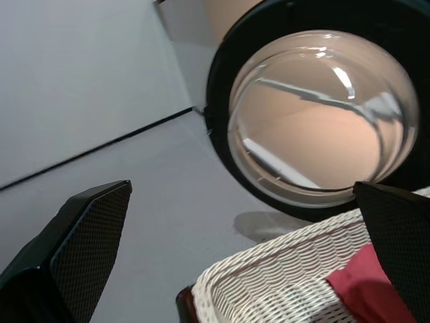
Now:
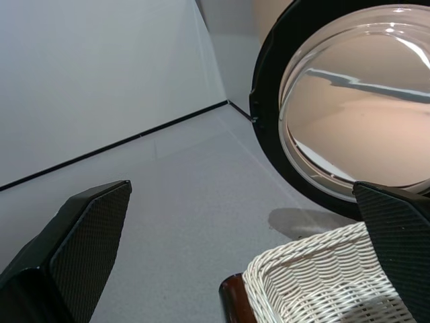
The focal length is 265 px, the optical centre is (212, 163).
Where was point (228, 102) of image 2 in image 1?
[192, 109]
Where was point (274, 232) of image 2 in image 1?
[239, 236]
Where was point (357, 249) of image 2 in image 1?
[299, 253]
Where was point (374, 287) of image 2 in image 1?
[315, 287]
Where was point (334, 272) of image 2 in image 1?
[279, 276]
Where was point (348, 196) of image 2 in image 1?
[297, 202]
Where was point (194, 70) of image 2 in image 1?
[157, 78]
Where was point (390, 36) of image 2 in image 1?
[319, 59]
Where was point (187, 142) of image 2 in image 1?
[153, 150]
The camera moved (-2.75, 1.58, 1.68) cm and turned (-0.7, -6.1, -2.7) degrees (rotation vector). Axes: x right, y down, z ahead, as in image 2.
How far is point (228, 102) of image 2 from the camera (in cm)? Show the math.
Match in image 1: (192, 109)
Lens distortion: small
Without the rotation = (192, 109) rotated by (0.7, 6.1, 2.7) degrees = (223, 106)
Parallax in x = 223 - 228 = -5 px, too small to triangulate
Depth by eye: about 185.4 cm
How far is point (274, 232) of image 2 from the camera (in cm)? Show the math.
Match in image 1: (239, 236)
Lens distortion: small
Without the rotation = (239, 236) rotated by (0.7, 6.1, 2.7) degrees = (264, 236)
Parallax in x = 264 - 274 = -10 px
Pixels from centre = 264 - 212 = 52 px
Depth = (focal length * move right - pixels from centre * move ahead) / parallax = (265 * (-2.75) - 52 * 1.68) / (-10) = (-728.75 - 87.36) / (-10) = -816.11 / (-10) = 81.6 cm
